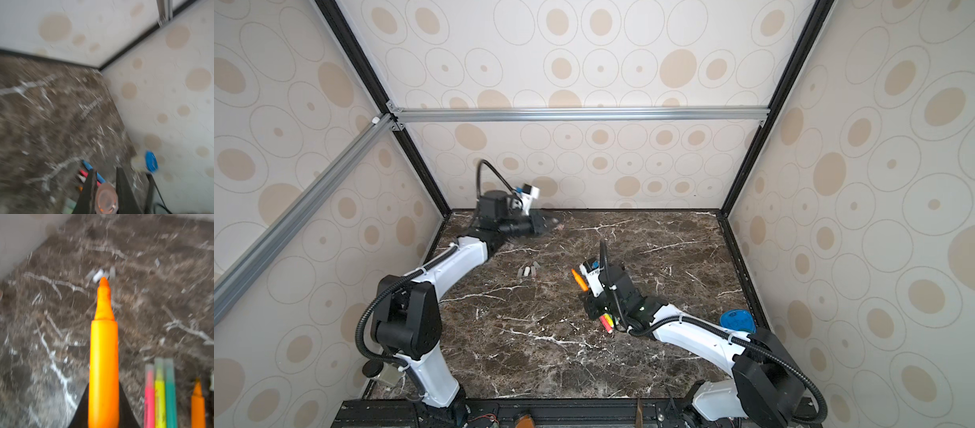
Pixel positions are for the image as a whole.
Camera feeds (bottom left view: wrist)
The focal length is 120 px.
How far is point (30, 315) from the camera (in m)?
0.35
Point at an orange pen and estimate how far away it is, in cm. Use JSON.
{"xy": [103, 354], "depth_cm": 6.1}
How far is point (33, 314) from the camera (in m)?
0.35
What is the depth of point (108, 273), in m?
0.34
